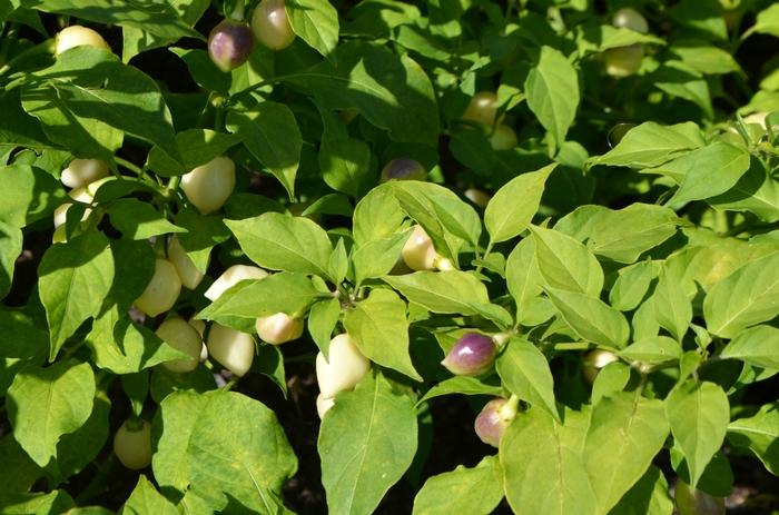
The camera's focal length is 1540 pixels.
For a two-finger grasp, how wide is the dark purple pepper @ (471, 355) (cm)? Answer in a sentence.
Edge to edge, the dark purple pepper @ (471, 355) spans 1.6 cm.
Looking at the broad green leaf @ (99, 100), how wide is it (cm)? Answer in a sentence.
To fit around the broad green leaf @ (99, 100), the fingers should spread 4.1 cm.
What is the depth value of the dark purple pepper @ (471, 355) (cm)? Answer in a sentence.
The z-distance from the camera to the dark purple pepper @ (471, 355) is 59.0 cm.
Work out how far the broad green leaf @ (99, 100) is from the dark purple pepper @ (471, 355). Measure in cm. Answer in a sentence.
Between the broad green leaf @ (99, 100) and the dark purple pepper @ (471, 355), the distance is 17.9 cm.
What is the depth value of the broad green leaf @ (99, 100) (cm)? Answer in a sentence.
The broad green leaf @ (99, 100) sits 61.4 cm from the camera.
